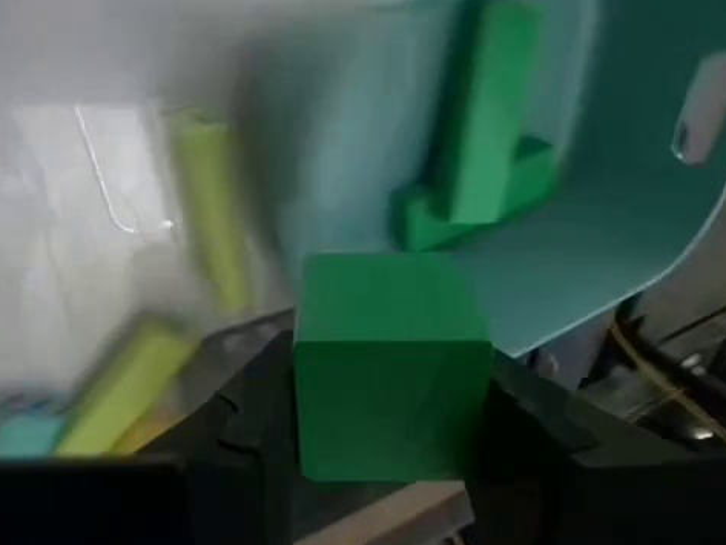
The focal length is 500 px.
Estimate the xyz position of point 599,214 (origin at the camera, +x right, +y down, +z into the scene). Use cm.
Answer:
(11.8, -2.9, 26.0)

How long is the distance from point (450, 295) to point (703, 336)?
4055mm

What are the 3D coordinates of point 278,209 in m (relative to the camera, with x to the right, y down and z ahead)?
(-0.038, -0.028, 0.219)

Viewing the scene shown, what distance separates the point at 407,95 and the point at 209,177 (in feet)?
0.32

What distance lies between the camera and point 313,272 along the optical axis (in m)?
0.10

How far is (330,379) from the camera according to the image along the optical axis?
0.259 feet

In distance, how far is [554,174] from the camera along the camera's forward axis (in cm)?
27.6

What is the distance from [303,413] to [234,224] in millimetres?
138

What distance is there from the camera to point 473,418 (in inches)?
3.24

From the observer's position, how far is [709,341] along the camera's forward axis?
3.57 meters

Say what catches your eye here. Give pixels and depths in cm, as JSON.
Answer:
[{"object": "green block", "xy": [392, 363], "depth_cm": 7.8}]

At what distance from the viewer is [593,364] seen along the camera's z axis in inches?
110.73

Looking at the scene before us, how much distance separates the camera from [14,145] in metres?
0.15

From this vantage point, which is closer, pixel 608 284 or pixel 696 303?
pixel 608 284

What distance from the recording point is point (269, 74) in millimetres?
187

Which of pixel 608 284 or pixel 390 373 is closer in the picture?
pixel 390 373

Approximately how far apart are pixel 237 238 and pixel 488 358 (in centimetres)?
15.3
